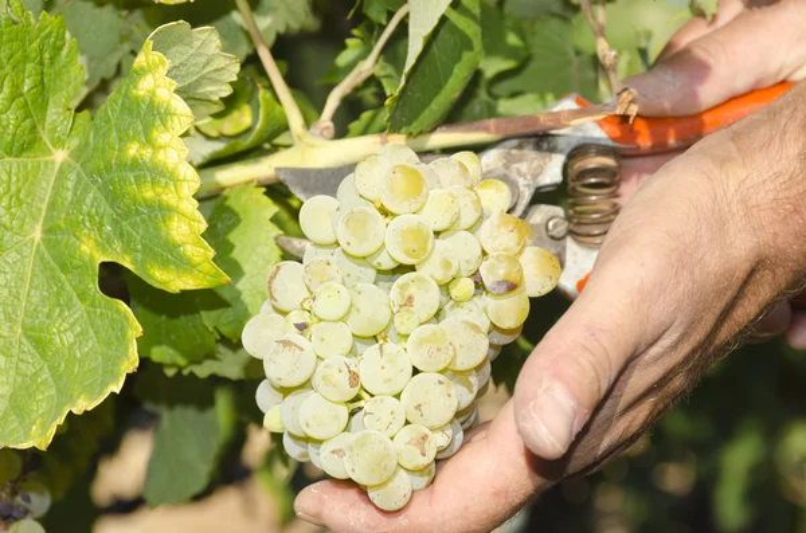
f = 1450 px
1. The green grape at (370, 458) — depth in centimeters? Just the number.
36.1
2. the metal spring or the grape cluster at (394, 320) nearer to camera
grape cluster
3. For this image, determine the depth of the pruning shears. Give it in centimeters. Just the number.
43.4
